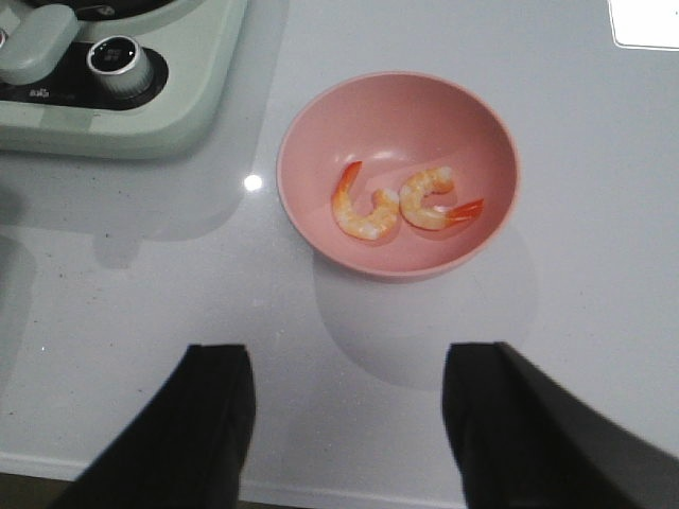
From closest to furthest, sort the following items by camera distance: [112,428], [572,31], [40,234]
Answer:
[112,428] → [40,234] → [572,31]

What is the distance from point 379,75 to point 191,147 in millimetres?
146

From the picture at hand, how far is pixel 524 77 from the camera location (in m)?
0.395

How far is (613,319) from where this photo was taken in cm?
31.2

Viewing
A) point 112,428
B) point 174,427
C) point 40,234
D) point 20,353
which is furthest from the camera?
point 40,234

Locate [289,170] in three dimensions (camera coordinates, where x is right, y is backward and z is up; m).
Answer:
(-0.027, -0.303, 0.042)

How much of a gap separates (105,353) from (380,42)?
11.82 inches

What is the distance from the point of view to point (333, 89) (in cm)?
31.7

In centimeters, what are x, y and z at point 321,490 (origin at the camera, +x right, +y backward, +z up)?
(-0.7, -27.7, -13.1)

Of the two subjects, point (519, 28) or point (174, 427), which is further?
point (519, 28)

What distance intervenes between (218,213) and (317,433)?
156mm

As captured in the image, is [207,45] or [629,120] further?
[629,120]

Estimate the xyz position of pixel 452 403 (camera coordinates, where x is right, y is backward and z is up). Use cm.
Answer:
(2.2, -10.0, -3.1)

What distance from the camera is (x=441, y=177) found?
0.334 meters

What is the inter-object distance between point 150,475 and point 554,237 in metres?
0.314

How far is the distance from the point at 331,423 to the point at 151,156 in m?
0.199

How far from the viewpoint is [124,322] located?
32.1 cm

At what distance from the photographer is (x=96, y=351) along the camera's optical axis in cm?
31.4

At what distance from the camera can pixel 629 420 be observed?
11.29 inches

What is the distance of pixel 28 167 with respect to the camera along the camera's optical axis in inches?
14.68

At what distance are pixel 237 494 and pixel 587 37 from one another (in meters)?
0.432

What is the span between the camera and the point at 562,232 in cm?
33.7

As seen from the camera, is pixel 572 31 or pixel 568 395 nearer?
pixel 568 395
